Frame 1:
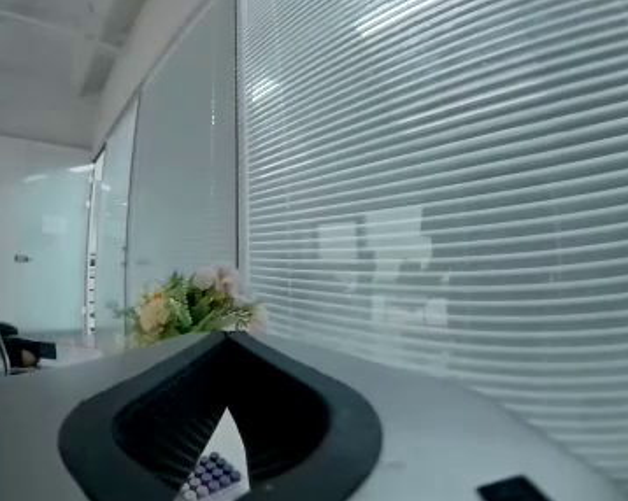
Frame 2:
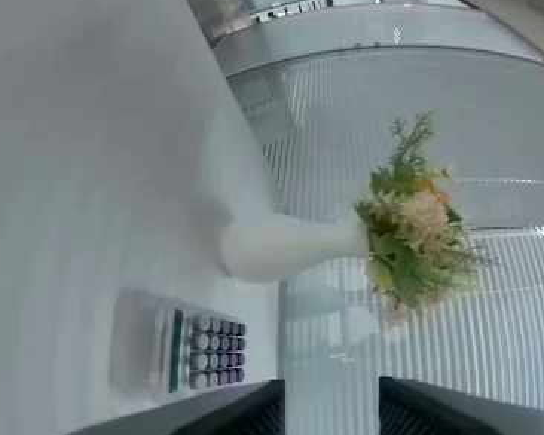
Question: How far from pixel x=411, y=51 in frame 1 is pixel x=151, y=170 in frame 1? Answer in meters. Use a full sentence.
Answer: The actual distance between pixel x=151, y=170 in frame 1 and pixel x=411, y=51 in frame 1 is close to 1.188 m.

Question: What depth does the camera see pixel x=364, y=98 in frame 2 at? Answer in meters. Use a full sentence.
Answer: The z-distance from the camera to pixel x=364, y=98 in frame 2 is 0.772 m.

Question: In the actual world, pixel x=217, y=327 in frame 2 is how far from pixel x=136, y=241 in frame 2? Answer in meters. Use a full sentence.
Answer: Pixel x=217, y=327 in frame 2 and pixel x=136, y=241 in frame 2 sit about 0.124 m from each other.

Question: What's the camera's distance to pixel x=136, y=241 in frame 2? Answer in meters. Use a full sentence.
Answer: Pixel x=136, y=241 in frame 2 is at a depth of 0.228 m.

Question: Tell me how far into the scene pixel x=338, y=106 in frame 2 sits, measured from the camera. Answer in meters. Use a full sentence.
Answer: From where the picture was taken, pixel x=338, y=106 in frame 2 is about 0.798 m away.

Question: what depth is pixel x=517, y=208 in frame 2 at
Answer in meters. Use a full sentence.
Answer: Looking through the camera, pixel x=517, y=208 in frame 2 is about 0.376 m away.

